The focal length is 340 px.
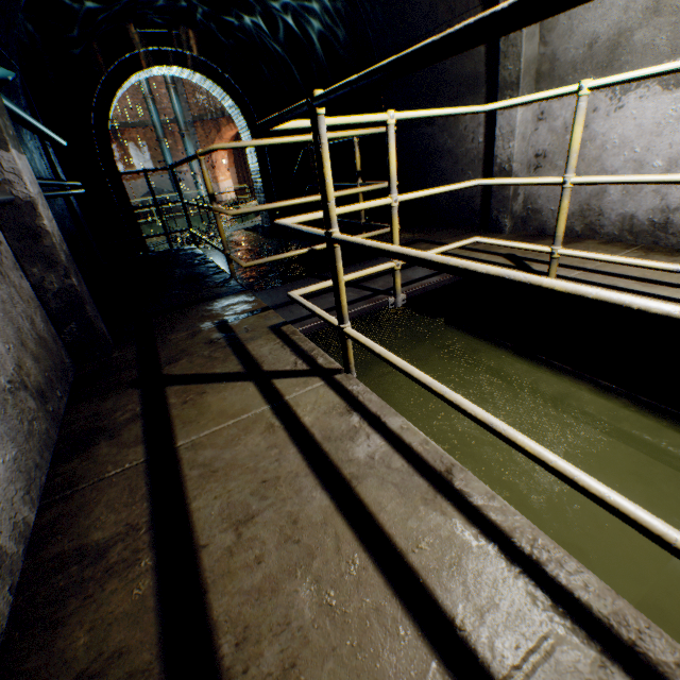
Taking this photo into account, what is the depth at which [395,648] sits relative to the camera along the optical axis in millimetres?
797

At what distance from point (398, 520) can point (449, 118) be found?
4.92 metres

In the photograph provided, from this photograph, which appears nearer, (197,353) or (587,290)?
(587,290)

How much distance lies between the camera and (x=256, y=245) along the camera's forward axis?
379 inches

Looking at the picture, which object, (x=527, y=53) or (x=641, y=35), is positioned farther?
(x=527, y=53)

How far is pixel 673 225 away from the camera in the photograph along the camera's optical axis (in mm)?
2902

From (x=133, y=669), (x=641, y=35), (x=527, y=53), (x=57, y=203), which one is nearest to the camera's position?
(x=133, y=669)

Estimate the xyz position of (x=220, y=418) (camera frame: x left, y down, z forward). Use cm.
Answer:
(57, 37, 163)

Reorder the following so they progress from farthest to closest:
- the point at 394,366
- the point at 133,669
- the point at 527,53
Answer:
the point at 527,53, the point at 394,366, the point at 133,669

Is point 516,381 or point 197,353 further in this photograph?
point 516,381

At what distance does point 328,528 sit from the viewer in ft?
3.53

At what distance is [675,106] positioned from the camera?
265cm

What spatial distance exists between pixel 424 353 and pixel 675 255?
223 cm

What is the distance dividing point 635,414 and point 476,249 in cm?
204

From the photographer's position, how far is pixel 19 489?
1.22 m

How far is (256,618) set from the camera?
2.90ft

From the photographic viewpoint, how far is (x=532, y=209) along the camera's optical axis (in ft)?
12.7

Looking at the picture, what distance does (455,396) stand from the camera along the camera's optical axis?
1.14m

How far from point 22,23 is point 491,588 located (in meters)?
9.28

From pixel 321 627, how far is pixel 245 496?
50 centimetres

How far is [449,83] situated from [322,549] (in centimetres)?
515

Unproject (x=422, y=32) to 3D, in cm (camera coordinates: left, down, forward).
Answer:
(-102, -379, 419)

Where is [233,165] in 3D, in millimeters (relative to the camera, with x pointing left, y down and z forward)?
(7233, -11840, 23031)
